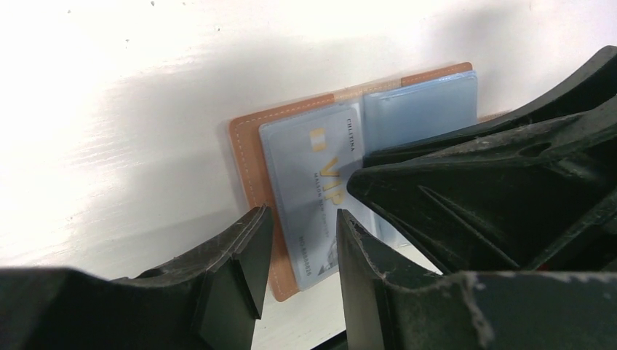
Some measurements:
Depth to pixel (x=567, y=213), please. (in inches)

4.3 in

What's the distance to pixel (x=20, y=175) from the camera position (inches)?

4.6 in

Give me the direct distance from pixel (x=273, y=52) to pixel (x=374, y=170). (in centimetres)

7.2 cm

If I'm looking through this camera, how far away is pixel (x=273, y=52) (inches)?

5.8 in

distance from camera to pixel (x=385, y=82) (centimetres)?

17.9 cm

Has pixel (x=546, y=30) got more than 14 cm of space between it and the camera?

yes

